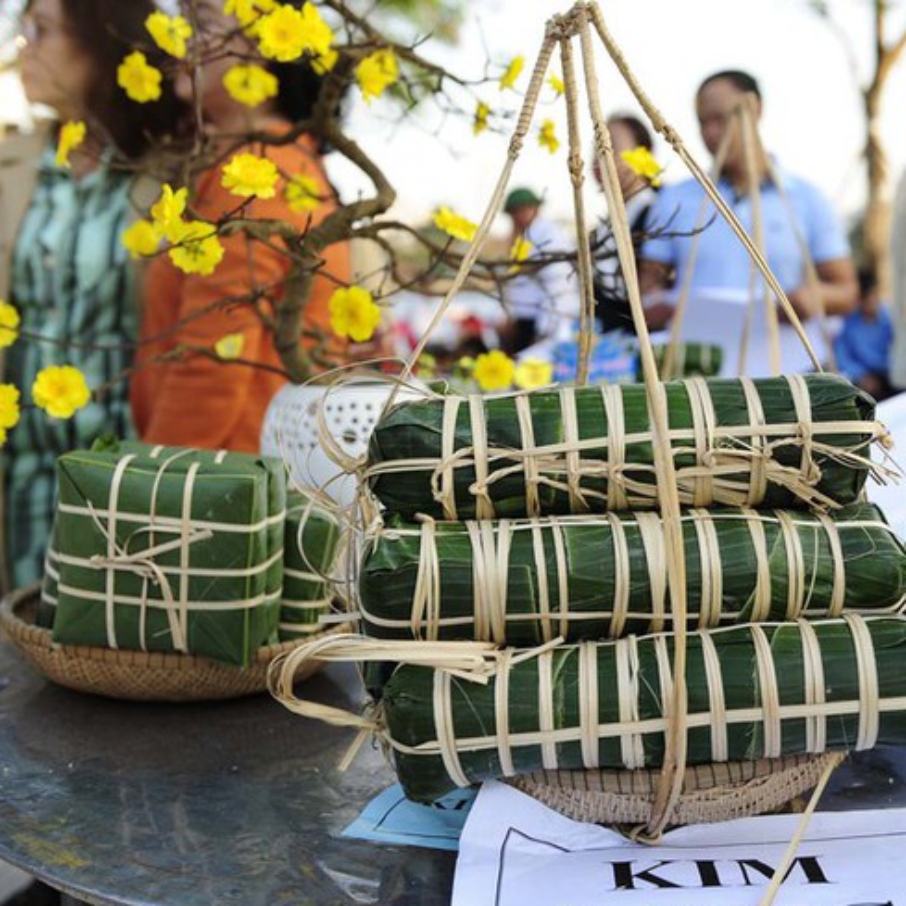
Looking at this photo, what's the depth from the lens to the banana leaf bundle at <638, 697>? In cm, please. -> 96.0
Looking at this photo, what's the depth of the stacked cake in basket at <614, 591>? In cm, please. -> 96.8
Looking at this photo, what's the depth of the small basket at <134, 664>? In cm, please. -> 116.1
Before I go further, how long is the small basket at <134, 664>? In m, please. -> 0.224
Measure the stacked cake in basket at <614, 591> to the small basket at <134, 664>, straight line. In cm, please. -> 38.9
